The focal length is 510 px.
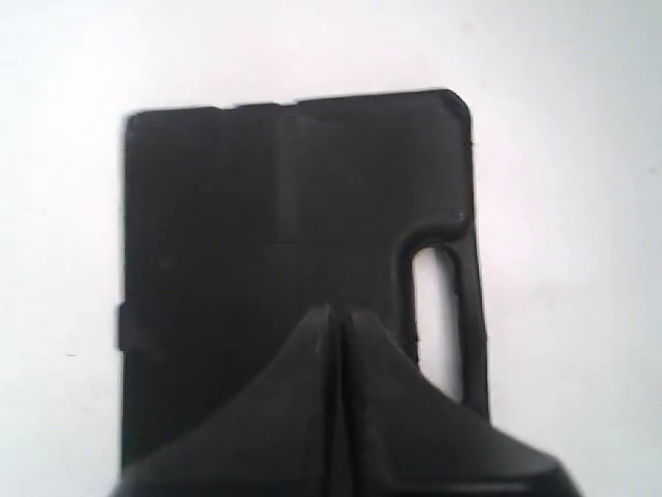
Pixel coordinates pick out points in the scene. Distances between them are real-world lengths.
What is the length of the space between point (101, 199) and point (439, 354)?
25.2 centimetres

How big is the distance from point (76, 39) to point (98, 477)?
11.89 inches

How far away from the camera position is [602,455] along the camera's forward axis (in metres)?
0.308

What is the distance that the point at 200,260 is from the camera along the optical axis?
0.953 feet

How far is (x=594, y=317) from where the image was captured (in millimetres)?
315

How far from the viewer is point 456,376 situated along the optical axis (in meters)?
0.322

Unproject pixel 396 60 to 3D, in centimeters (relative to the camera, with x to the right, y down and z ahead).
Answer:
(4.4, -11.1, 33.9)

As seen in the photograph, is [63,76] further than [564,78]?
Yes

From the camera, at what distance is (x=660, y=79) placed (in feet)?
1.049

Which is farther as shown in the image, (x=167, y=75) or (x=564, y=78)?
(x=167, y=75)

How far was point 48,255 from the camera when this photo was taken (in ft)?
1.183

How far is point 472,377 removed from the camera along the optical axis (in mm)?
292

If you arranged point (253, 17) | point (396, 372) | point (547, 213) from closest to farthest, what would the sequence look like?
point (396, 372) < point (547, 213) < point (253, 17)

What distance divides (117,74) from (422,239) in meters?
0.244

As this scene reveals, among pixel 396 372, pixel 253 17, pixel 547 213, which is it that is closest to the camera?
pixel 396 372

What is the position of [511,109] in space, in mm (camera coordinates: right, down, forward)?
(117, -76, 329)

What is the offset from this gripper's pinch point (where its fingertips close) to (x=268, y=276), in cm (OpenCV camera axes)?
(-3.6, -0.6, 16.6)

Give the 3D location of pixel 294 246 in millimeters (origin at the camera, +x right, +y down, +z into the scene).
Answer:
(-20, 11, 285)

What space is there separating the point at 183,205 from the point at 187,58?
0.122 meters

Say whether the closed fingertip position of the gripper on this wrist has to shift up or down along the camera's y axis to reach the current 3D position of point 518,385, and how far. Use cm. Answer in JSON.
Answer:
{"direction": "down", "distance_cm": 6.4}

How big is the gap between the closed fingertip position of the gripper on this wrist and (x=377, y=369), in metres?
0.037

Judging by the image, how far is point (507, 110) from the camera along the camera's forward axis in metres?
0.329

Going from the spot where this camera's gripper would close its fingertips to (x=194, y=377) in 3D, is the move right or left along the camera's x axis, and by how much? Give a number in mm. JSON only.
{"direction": "left", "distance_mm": 77}

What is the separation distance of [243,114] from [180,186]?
0.055 metres

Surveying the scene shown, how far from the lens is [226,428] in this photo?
0.220 feet

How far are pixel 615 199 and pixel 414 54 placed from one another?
6.16 inches
